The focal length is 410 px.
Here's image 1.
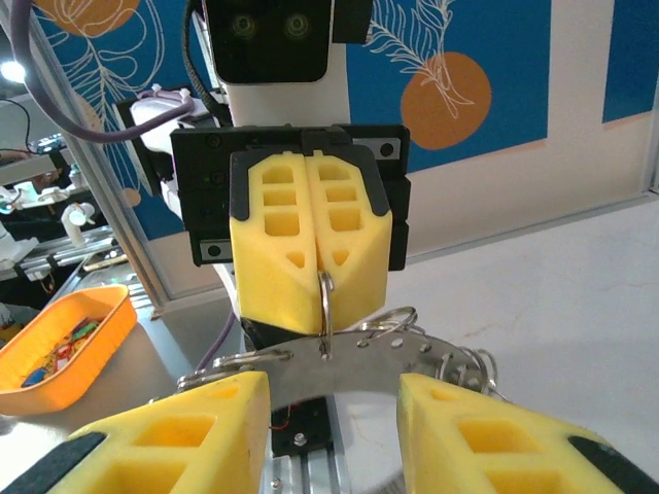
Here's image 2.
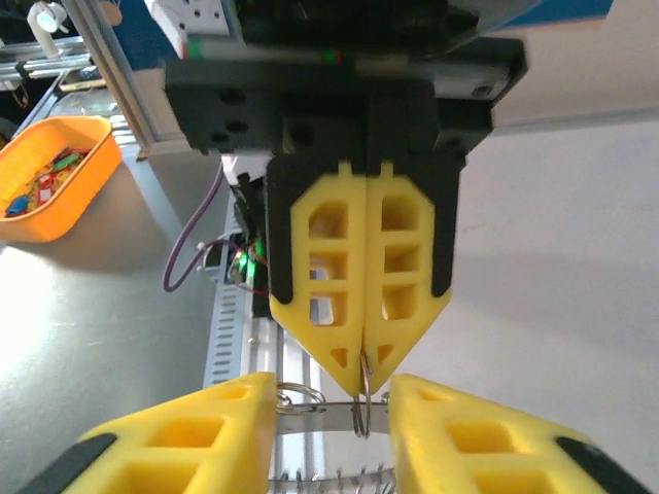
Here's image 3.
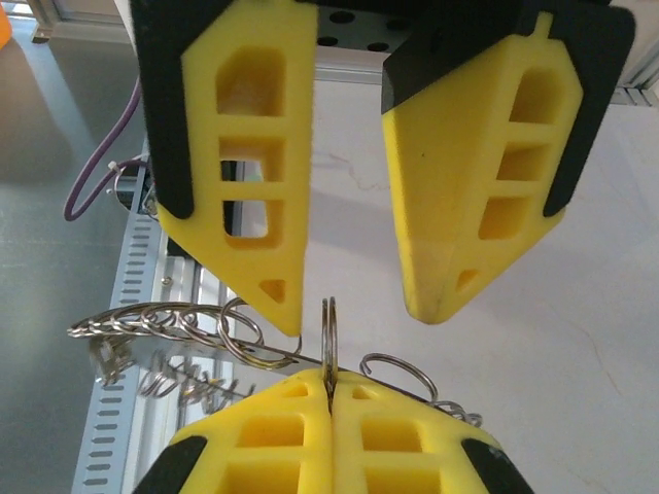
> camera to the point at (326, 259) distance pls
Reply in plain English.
Roughly 474 mm from the viewpoint.
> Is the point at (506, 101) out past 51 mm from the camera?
yes
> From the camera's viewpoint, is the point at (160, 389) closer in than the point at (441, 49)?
no
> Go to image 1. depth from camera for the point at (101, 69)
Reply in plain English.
Somewhere near 607 mm.
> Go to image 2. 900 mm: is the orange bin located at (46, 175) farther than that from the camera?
no
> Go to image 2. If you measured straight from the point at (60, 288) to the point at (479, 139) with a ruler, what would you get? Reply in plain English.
About 580 mm, straight-line.
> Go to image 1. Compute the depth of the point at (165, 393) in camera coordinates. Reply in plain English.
I'd say 569 mm.
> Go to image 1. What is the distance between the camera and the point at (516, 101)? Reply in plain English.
Approximately 711 mm.
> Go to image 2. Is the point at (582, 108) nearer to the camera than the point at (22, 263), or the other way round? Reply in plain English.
It's the point at (22, 263).
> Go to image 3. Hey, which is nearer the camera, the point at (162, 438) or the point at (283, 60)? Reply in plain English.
Should be the point at (283, 60).
